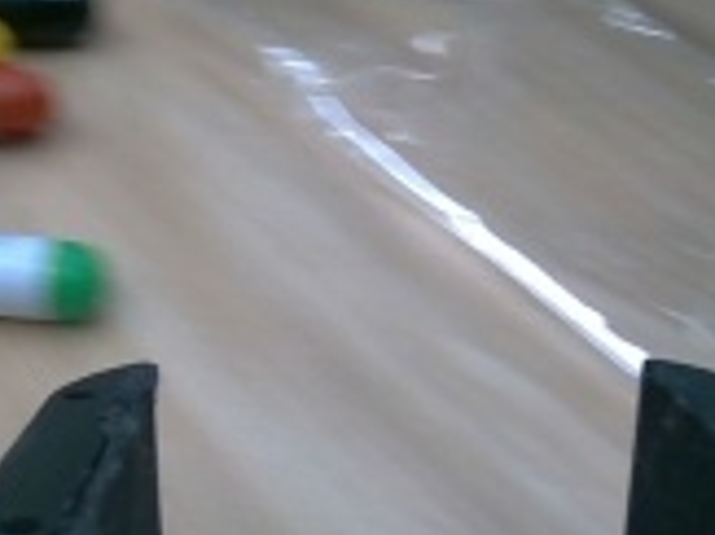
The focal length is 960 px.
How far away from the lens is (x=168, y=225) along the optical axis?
7.83 inches

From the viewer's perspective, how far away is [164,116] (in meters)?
0.221

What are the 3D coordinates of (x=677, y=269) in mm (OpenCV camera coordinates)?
(67, 1, 205)

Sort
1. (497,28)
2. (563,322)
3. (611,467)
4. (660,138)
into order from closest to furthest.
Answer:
(611,467) → (563,322) → (660,138) → (497,28)

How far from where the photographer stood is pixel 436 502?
0.162m

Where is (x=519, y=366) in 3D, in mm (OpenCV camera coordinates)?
(31, 19, 183)

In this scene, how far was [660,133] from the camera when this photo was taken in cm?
23.5

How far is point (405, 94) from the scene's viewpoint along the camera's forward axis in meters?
0.236

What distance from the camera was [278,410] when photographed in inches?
6.74

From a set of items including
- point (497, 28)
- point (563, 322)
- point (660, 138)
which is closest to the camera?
point (563, 322)

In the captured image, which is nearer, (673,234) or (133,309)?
(133,309)

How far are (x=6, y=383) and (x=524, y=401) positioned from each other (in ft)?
0.312

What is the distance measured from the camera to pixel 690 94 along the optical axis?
246mm

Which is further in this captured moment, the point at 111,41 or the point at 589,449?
the point at 111,41

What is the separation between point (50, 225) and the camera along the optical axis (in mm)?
195

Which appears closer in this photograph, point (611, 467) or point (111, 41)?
point (611, 467)

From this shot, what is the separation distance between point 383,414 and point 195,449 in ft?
0.114

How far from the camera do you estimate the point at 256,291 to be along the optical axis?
18.9 cm

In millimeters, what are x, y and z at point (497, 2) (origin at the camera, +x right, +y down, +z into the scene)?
(37, -70, 265)

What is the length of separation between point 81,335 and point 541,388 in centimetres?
8.7

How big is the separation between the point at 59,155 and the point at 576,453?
126 mm

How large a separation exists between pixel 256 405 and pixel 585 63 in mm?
134

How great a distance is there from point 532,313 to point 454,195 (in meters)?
0.035
